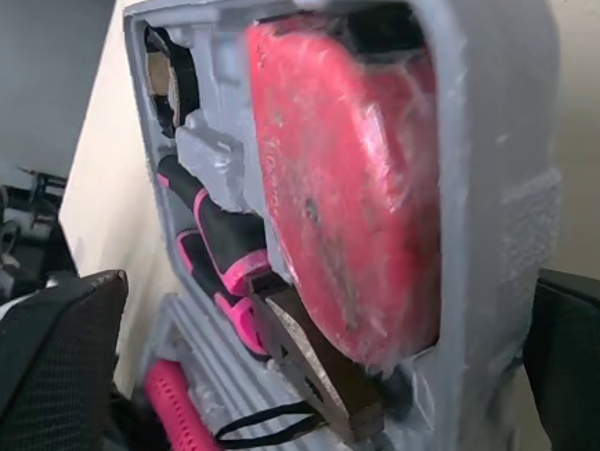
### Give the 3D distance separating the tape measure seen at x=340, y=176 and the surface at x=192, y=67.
10.6 cm

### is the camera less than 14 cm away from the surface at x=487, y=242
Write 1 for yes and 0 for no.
1

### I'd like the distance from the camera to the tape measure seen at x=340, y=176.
7.6 cm

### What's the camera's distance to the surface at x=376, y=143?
6.9 cm

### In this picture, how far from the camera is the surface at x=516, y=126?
6.4 cm

